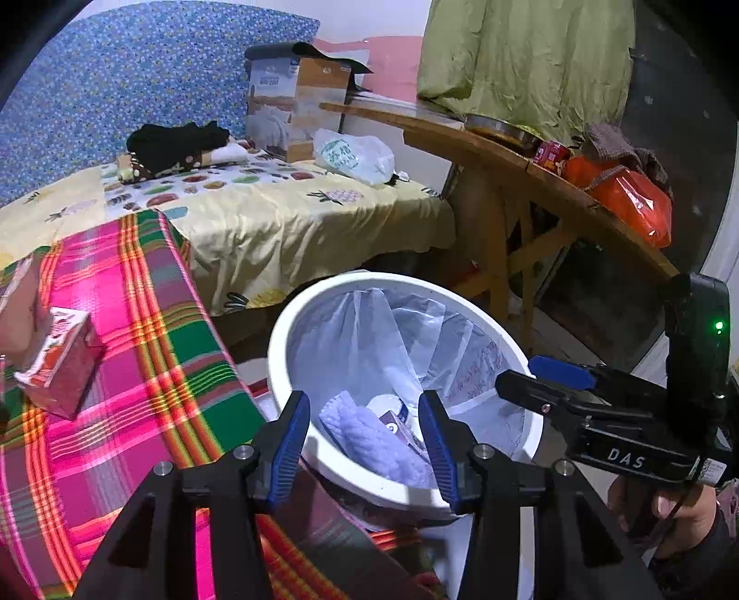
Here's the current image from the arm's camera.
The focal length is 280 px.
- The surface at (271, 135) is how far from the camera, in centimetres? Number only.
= 100.4
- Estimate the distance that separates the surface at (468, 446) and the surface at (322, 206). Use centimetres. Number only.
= 68.4
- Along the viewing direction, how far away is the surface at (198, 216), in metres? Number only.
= 0.492
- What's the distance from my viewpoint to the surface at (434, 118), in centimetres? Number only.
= 85.4
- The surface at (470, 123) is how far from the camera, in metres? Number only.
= 0.502
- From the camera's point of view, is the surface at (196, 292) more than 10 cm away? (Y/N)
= Y
